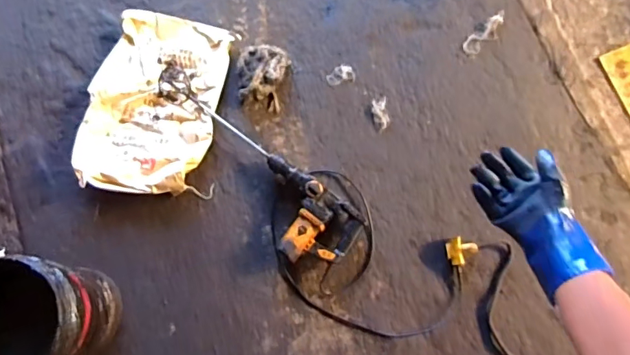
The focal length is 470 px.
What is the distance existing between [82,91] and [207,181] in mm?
582

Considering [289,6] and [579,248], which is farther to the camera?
[289,6]

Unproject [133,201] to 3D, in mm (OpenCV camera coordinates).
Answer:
(-604, 81, 1569)

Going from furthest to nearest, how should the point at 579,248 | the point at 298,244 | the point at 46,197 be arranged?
the point at 46,197, the point at 298,244, the point at 579,248

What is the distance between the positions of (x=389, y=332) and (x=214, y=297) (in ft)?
1.85

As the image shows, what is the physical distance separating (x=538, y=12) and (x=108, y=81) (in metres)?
1.57

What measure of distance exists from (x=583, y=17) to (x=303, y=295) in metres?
1.45

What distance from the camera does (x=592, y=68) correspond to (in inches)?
67.43

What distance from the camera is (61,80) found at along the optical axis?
169.0 cm

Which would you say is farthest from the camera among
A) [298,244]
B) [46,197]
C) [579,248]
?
[46,197]

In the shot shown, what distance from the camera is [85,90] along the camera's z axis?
1.68m

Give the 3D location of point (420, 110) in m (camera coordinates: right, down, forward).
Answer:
(0.370, -0.234, 1.651)

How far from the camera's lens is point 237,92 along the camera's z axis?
162.6 cm

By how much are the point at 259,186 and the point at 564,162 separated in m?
1.04

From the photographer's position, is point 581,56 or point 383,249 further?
point 581,56

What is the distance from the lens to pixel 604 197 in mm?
1583

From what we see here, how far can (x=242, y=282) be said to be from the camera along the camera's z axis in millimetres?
1521

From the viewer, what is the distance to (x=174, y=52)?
1662 mm

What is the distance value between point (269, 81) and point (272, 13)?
0.32 m

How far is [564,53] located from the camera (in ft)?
5.64

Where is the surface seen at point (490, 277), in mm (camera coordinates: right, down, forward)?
(566, 322, 1520)

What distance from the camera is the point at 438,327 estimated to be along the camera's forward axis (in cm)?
149.6
